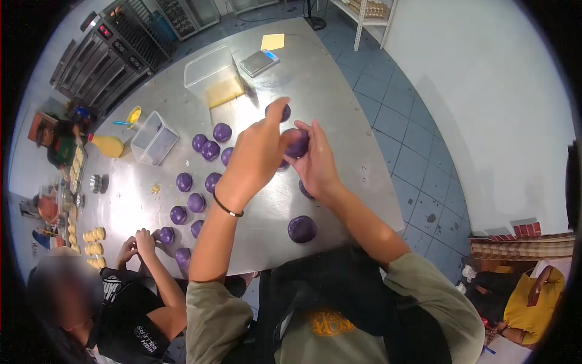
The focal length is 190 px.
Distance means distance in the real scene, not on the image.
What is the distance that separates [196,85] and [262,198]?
0.54m

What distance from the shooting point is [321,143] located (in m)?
0.28

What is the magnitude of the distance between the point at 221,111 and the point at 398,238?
625 millimetres

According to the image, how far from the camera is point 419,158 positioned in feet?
4.55

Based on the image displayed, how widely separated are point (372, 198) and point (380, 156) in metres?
0.12

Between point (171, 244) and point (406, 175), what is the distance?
1.62m

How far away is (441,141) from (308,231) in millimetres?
1799

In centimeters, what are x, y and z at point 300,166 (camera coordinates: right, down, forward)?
(0.9, -3.8, 32.8)

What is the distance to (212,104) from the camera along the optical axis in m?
0.57

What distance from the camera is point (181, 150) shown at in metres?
0.56

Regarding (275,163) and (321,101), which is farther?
(321,101)

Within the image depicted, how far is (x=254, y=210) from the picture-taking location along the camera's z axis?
517 mm

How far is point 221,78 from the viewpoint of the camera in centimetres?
57.7

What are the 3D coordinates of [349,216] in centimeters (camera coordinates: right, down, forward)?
(8.7, 4.6, 28.6)

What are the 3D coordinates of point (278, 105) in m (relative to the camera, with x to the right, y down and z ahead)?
(-0.023, -0.113, 0.238)

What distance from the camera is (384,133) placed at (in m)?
1.45

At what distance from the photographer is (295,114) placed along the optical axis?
53.0cm

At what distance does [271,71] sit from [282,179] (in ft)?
1.29

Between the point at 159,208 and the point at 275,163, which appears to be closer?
the point at 275,163

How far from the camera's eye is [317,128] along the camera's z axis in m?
0.28
